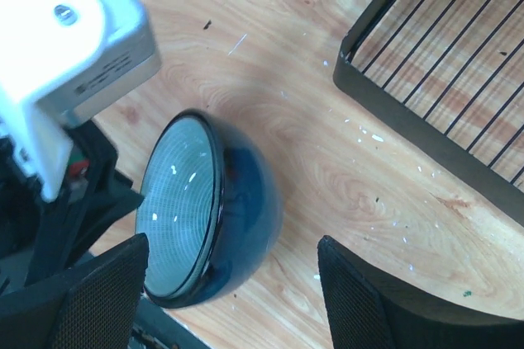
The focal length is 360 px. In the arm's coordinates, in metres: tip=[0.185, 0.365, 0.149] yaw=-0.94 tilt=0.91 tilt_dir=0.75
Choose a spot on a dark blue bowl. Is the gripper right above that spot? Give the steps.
Dark blue bowl: pixel (224, 205)
Where the gripper would land: (249, 234)
Gap right in the image ≈ -0.010 m
Gap up in the image ≈ 0.016 m
Image right, in the arm's axes = (cos(yaw), sin(yaw)) = (cos(-0.94), sin(-0.94)) = (0.590, -0.808)
Image up, in the arm's axes = (-sin(yaw), cos(yaw)) = (0.808, 0.590)
Move = gap right × image right + gap up × image up = -0.010 × (0.590, -0.808) + 0.016 × (0.808, 0.590) = (0.007, 0.018) m
Target = tip + move = (0.185, 0.365) + (0.007, 0.018) = (0.192, 0.383) m
Distance to move = √(0.007² + 0.018²) = 0.019 m
Lined up (within 0.02 m)? 0.019 < 0.02, so yes
